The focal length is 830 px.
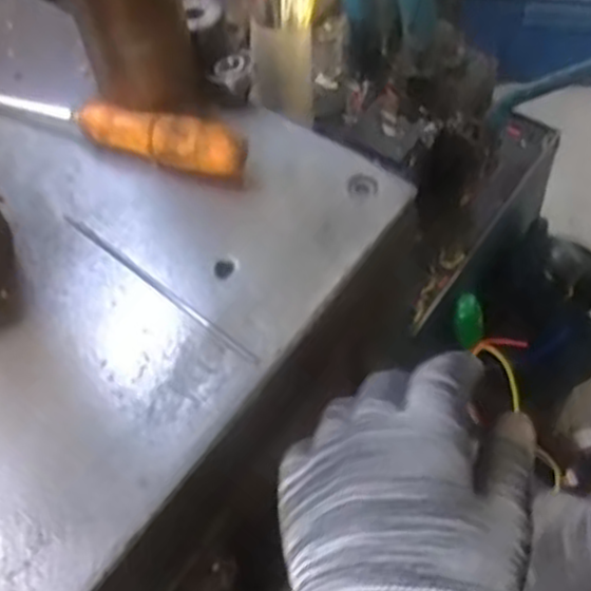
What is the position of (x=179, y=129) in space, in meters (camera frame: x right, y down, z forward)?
(-0.067, -0.097, 0.528)

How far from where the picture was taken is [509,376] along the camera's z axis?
2.383 ft

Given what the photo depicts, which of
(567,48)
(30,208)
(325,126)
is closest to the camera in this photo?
(30,208)

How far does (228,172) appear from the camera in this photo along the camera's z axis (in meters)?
0.528

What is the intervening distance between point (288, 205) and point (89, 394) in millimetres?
167

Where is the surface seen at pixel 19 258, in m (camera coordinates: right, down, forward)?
(-0.160, -0.019, 0.515)

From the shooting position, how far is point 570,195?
1116mm

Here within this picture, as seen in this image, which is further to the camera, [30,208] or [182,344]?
[30,208]

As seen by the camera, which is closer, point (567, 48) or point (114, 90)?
point (114, 90)

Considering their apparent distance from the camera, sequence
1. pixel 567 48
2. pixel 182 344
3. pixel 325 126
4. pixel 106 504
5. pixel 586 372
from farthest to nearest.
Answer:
pixel 567 48, pixel 586 372, pixel 325 126, pixel 182 344, pixel 106 504

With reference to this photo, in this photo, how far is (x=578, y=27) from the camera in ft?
3.629

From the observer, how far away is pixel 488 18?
113.2 cm

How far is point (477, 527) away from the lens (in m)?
0.301

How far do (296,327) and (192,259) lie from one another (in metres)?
0.079

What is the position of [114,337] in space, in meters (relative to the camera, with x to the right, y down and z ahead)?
(-0.100, 0.025, 0.478)

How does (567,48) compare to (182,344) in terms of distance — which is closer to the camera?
(182,344)

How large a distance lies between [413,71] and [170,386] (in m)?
0.341

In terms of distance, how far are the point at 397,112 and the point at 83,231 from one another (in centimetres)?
28.3

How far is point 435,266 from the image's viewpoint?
72.6 centimetres

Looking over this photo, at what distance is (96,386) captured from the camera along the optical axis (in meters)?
0.460

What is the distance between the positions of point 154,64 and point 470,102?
29.7cm

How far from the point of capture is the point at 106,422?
17.62 inches

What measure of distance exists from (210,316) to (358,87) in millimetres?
298
